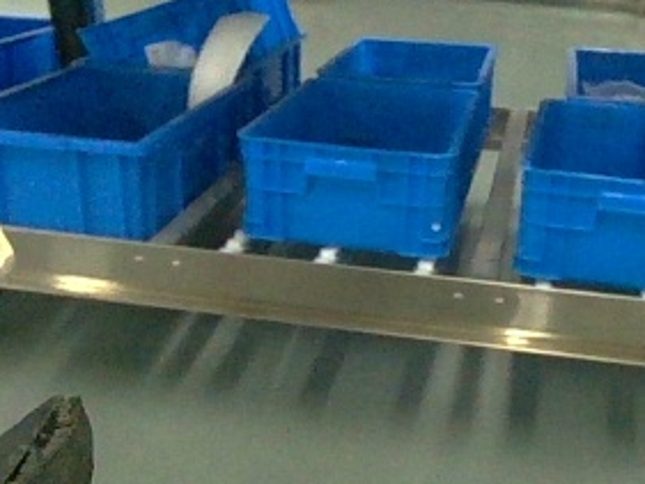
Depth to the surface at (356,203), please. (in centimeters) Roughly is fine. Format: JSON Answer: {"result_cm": 133}
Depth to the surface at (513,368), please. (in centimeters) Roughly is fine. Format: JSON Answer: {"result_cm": 160}
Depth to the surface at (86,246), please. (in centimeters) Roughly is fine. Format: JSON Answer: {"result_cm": 136}
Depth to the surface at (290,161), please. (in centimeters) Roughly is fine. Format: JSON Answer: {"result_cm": 133}
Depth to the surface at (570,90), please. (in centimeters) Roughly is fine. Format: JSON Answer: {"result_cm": 171}
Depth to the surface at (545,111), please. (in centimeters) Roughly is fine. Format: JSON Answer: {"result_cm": 151}
